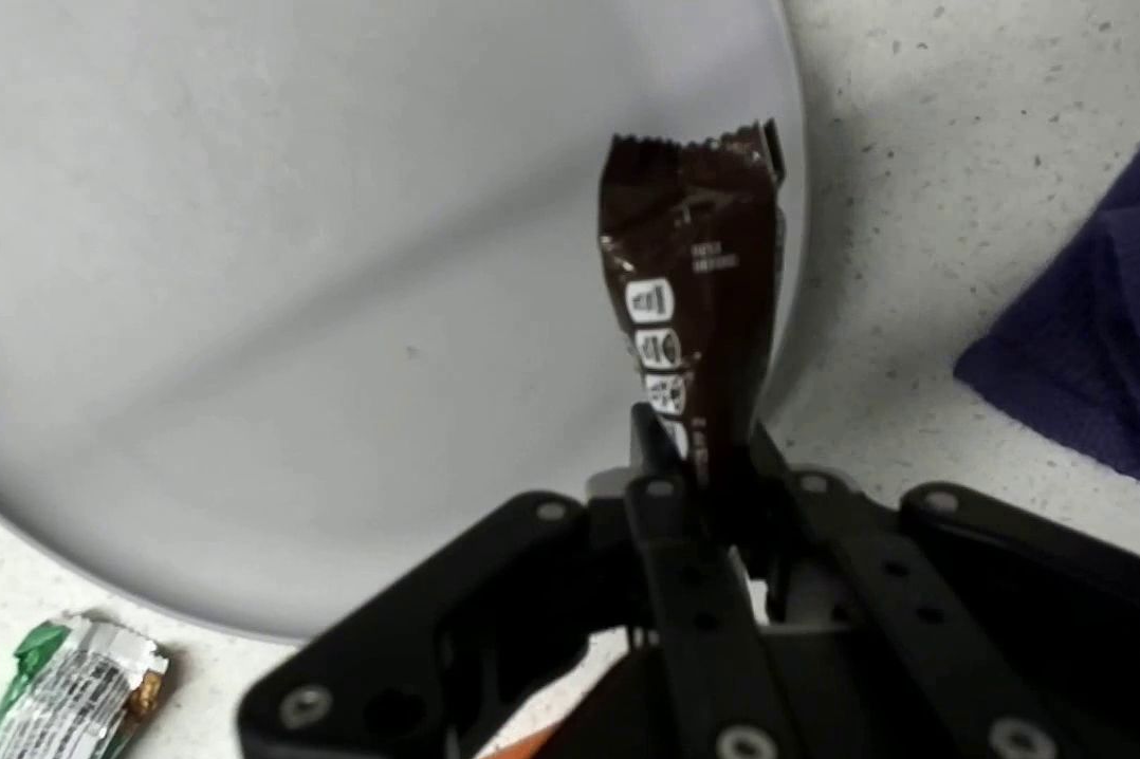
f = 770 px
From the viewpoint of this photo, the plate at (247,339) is 0.226 metres away.
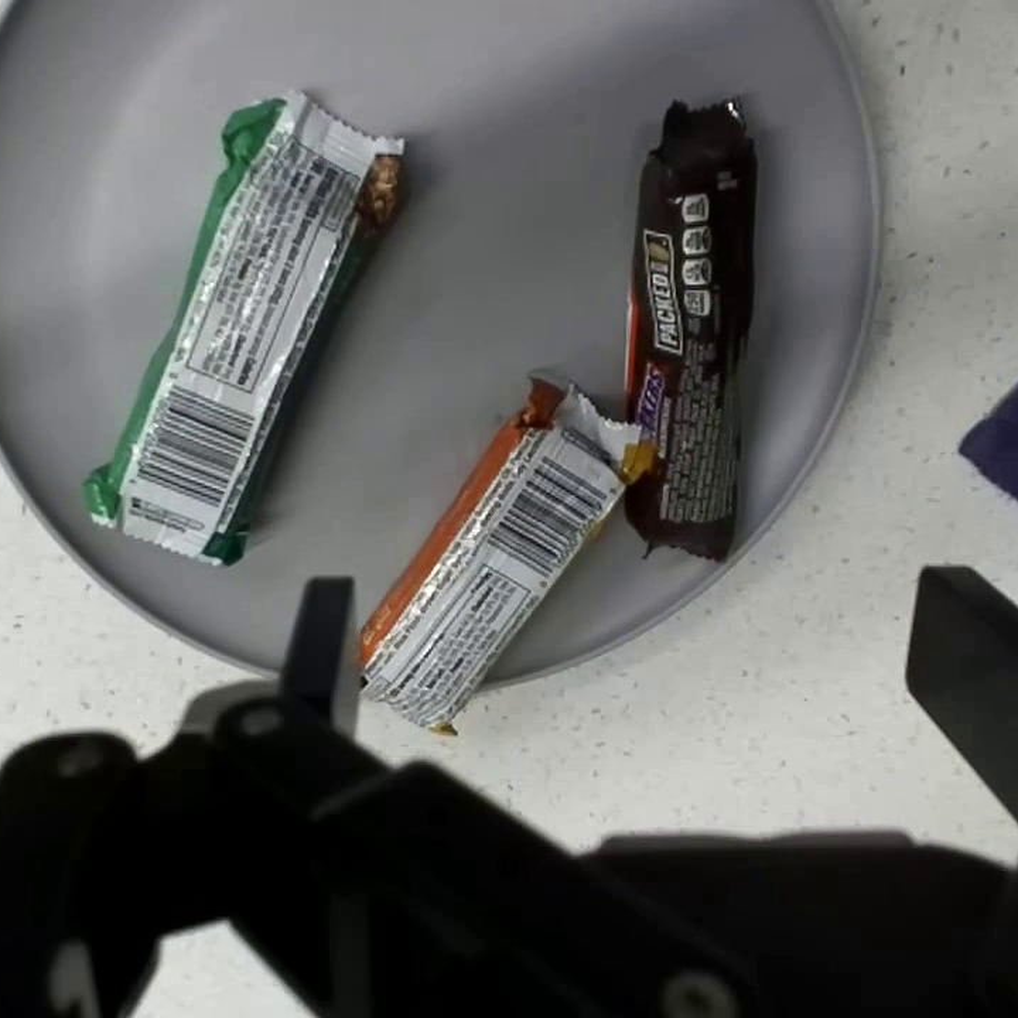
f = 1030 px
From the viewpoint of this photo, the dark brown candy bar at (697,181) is 0.277 metres away.
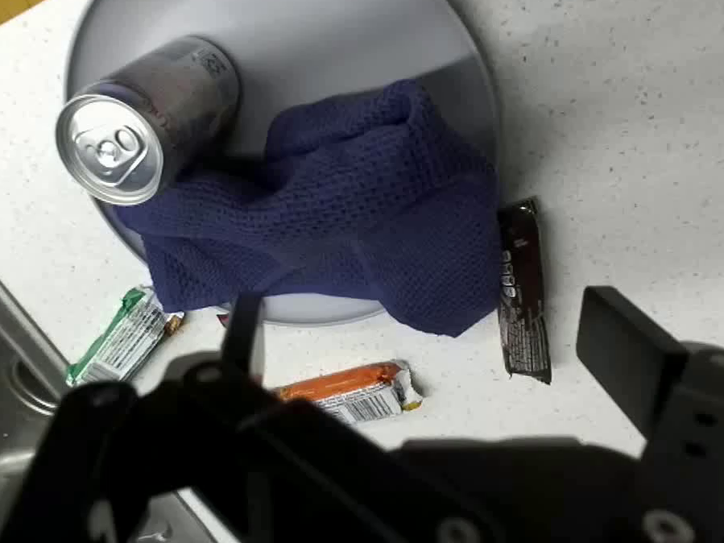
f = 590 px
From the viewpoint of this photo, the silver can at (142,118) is 0.255 metres away.
